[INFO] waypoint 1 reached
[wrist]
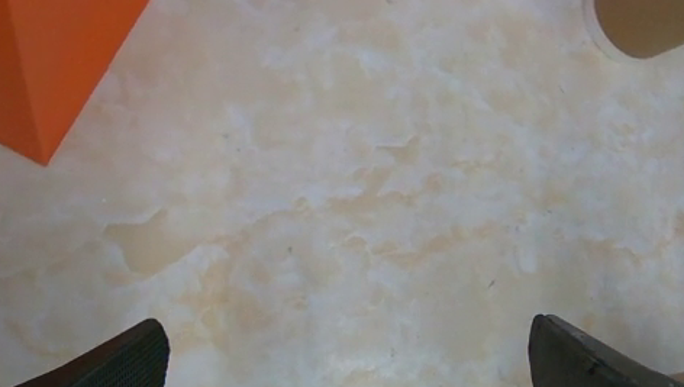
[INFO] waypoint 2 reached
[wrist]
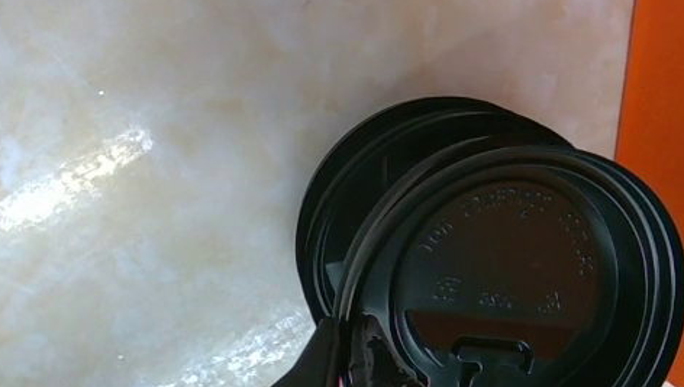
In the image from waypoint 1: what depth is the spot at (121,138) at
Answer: approx. 30.6 cm
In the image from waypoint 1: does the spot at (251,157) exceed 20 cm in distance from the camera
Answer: yes
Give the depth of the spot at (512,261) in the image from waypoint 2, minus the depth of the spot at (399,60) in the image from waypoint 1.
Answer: -21.5 cm
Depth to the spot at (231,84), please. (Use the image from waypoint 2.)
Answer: approx. 19.8 cm
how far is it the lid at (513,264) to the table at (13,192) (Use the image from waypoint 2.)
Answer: approx. 14.9 cm
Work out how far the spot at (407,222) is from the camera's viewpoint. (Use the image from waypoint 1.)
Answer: approx. 35.0 cm
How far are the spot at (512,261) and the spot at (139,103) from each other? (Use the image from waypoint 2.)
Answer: approx. 11.9 cm
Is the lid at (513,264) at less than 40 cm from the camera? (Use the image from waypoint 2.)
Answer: yes
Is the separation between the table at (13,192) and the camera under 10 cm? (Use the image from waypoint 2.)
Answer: no
